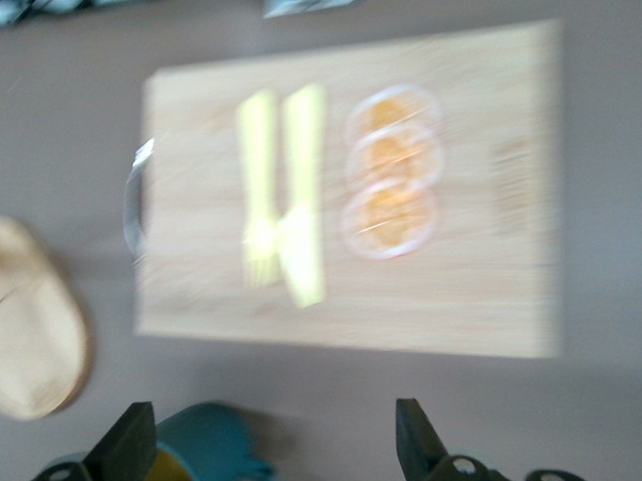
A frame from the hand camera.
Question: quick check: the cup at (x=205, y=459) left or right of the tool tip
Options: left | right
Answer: left

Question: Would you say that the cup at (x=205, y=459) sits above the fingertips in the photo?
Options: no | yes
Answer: no

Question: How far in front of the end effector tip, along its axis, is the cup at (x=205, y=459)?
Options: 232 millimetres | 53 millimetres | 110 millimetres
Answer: 110 millimetres

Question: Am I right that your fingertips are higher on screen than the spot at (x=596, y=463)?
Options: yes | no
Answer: yes

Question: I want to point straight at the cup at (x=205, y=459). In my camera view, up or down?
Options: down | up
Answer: down

